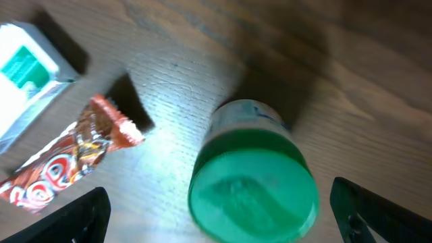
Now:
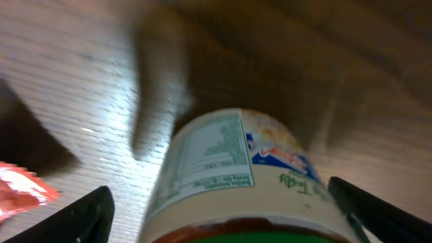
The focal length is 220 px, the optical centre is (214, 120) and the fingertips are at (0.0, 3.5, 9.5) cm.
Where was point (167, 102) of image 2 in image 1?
[217, 95]
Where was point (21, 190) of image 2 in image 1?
[125, 134]
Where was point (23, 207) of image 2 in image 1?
[123, 145]
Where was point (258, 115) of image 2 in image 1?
[261, 103]
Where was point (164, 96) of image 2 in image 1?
[216, 92]
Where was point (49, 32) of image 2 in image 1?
[158, 51]
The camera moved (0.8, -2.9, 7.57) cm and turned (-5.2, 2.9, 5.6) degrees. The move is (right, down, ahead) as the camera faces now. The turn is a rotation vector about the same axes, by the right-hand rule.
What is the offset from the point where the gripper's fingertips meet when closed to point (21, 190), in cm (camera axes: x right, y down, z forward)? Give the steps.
Same point in image 1: (125, 134)
Lens distortion: small
Corrected for the turn = (125, 134) rotated by (5.2, -2.9, -5.6) degrees = (113, 123)
Parallax in x = 113 - 21 = 92 px
Pixels from centre = 113 - 214 = -101 px
Depth = (focal length · move right - pixels from centre · move ahead) / parallax = (220 · 0.8 - (-101) · 7.57) / 92 = (176 - (-764.57)) / 92 = 940.57 / 92 = 10.2 cm
Right of the camera ≈ -9.1 cm
Down from the camera ≈ 3.3 cm
From the fingertips = (right, down, depth) - fingertips = (-9.1, 3.3, 10.2) - (0.0, 3.5, 9.5) = (-9.1, -0.2, 0.7) cm
Between the fingers? no
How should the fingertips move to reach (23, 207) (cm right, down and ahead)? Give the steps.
Same point in image 1: (123, 145)
Lens distortion: small
Corrected for the turn = (123, 145) rotated by (5.2, -2.9, -5.6) degrees = (112, 135)
Parallax in x = 112 - 23 = 89 px
Pixels from centre = 112 - 214 = -102 px
Depth = (focal length · move right - pixels from centre · move ahead) / parallax = (220 · 0.8 - (-102) · 7.57) / 89 = (176 - (-772.14)) / 89 = 948.14 / 89 = 10.7 cm
Right of the camera = (x - centre x) · depth / focal length = (23 - 214) · 10.7 / 220 = -9.3 cm
Down from the camera = (y - centre y) · depth / focal length = (207 - 120) · 10.7 / 220 = 4.2 cm
From the fingertips = (right, down, depth) - fingertips = (-9.3, 4.2, 10.7) - (0.0, 3.5, 9.5) = (-9.3, 0.7, 1.2) cm
Between the fingers? no
